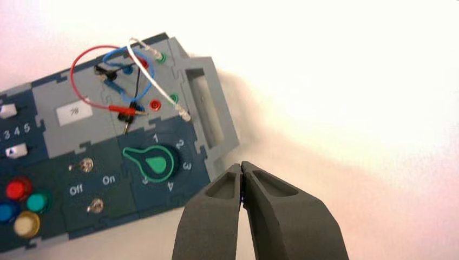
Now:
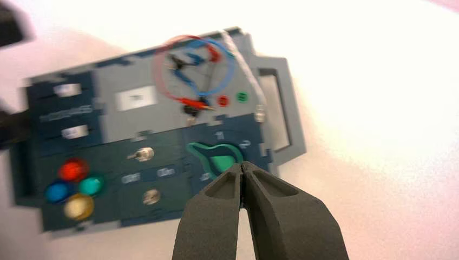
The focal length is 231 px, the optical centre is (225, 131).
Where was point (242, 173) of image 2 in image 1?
on the gripper
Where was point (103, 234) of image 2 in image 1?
hidden
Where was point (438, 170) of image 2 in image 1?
[431, 151]
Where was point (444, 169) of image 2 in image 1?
[437, 150]
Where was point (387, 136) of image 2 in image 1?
[381, 118]
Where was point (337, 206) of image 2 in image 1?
[332, 188]
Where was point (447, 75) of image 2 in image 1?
[439, 56]
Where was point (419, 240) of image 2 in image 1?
[413, 221]
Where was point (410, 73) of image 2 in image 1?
[403, 55]
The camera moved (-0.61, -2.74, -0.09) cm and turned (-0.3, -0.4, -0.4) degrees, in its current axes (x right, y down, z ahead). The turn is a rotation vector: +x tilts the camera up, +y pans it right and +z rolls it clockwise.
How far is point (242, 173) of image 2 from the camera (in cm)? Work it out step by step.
Same point in image 1: it moves with the camera, so can't triangulate
Depth by eye ≈ 12.0 cm
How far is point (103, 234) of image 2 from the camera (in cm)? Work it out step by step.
Same point in image 1: hidden, so can't triangulate
Depth by eye ≈ 38.2 cm
